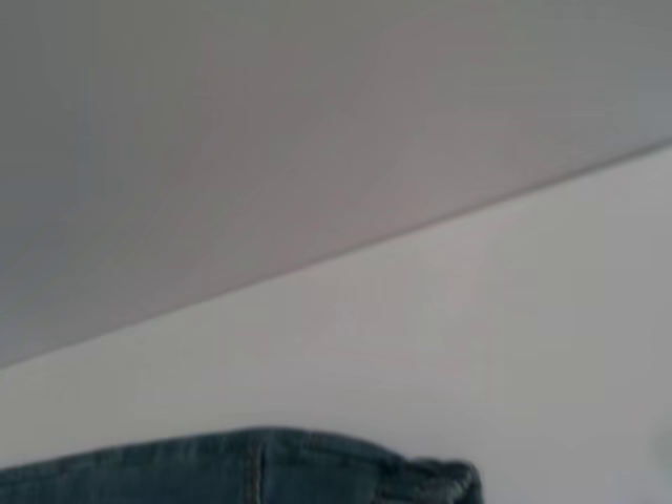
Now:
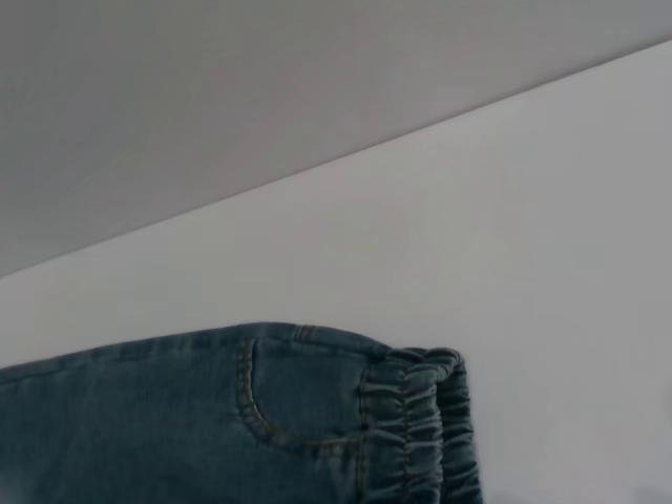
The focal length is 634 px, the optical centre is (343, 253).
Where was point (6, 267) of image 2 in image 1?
[5, 359]
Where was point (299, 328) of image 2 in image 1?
[309, 434]
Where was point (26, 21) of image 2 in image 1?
[46, 135]
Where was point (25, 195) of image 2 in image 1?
[31, 292]
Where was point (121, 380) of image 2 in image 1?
[124, 487]
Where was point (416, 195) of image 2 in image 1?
[422, 294]
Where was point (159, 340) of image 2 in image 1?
[163, 443]
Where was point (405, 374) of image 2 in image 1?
[421, 490]
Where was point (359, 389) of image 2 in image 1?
[374, 503]
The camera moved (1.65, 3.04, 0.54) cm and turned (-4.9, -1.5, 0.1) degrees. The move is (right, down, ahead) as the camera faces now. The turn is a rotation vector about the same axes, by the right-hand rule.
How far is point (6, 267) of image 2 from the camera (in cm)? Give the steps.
Same point in image 1: (5, 359)
Lens distortion: small
Without the rotation = (5, 359) rotated by (4.9, 1.5, -0.1) degrees = (30, 303)
Shift in y = 303 - 267 = 36 px
Pixels from centre = 303 - 253 = 50 px
Depth = (focal length × move down - pixels from centre × move ahead) / shift = (634 × 3.04 - 50 × 0.54) / 36 = (1927.36 - 27) / 36 = 1900.36 / 36 = 52.8 cm
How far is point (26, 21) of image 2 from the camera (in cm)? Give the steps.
Same point in image 1: (46, 135)
Lens distortion: small
Without the rotation = (46, 135) rotated by (4.9, 1.5, -0.1) degrees = (60, 80)
Shift in y = 80 - 21 = 59 px
Pixels from centre = 80 - 253 = -173 px
Depth = (focal length × move down - pixels from centre × move ahead) / shift = (634 × 3.04 - (-173) × 0.54) / 59 = (1927.36 - (-93.42)) / 59 = 2020.78 / 59 = 34.3 cm
